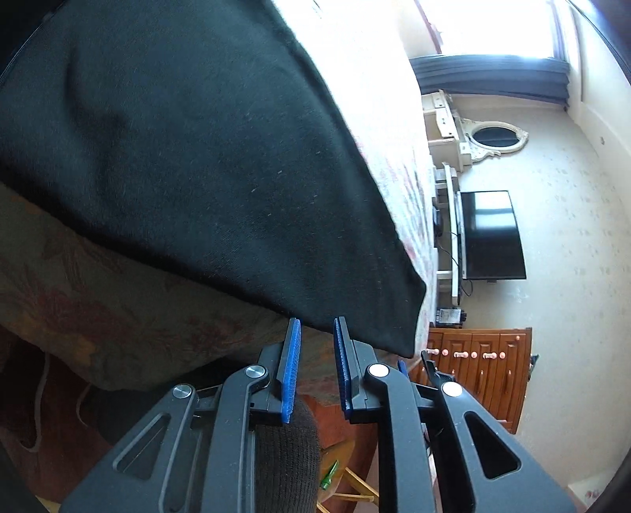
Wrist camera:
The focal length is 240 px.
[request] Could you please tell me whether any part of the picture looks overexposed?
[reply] Yes, the bright area at the top right is washed out to white.
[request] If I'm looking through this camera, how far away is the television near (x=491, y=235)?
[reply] 157.3 centimeters
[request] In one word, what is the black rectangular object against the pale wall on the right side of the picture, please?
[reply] Television
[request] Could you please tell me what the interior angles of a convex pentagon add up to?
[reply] The interior angles of a convex pentagon add up to 540 degrees.
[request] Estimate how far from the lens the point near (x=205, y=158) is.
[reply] 7.4 centimeters
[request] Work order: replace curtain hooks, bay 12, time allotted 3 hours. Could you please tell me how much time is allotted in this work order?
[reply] 3 hours
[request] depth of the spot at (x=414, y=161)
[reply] 46.9 centimeters
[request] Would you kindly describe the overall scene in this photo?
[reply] The photo shows a room turned on its side, with a large piece of dark fabric lying over a floral-patterned surface. Two black gripper fingers with blue pads reach in from the bottom. Along the pale wall on the right are a television, an oval mirror with a white frame and a brown wooden cabinet, with a bright window at the top.
